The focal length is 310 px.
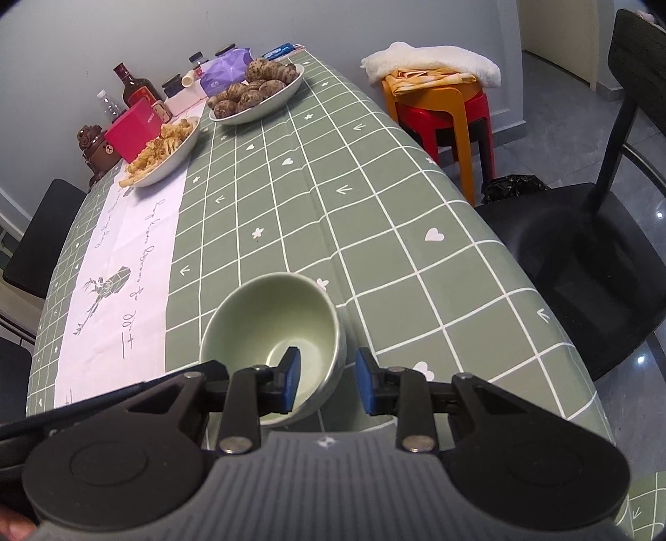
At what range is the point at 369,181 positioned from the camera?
292mm

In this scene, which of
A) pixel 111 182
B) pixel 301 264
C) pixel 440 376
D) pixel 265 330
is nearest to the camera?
pixel 440 376

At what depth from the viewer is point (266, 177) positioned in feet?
1.180

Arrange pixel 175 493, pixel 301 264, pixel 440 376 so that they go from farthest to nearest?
pixel 301 264, pixel 440 376, pixel 175 493

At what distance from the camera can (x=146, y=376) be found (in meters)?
0.270

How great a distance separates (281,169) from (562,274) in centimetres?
51.2

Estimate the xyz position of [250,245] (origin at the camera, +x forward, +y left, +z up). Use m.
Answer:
(0.307, 0.079, 0.036)

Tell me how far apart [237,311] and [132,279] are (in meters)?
0.255

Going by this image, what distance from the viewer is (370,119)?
0.346 m

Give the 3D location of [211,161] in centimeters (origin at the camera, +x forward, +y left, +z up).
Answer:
(44.9, 18.7, 19.2)

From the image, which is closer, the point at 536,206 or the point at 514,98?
the point at 536,206

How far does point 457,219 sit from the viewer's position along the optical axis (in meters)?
0.232

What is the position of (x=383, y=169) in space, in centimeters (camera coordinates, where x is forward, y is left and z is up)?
(29.1, -5.4, 11.0)

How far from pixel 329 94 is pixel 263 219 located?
0.842 ft

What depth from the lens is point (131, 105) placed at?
26.68 inches

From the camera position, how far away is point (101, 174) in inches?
28.88

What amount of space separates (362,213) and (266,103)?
0.907ft

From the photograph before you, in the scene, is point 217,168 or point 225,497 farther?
point 217,168

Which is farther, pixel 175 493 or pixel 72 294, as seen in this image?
pixel 72 294

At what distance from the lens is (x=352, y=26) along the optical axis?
0.720 metres

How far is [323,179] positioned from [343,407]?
227mm

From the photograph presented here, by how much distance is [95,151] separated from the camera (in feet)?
2.238

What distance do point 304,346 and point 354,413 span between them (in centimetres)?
5.8
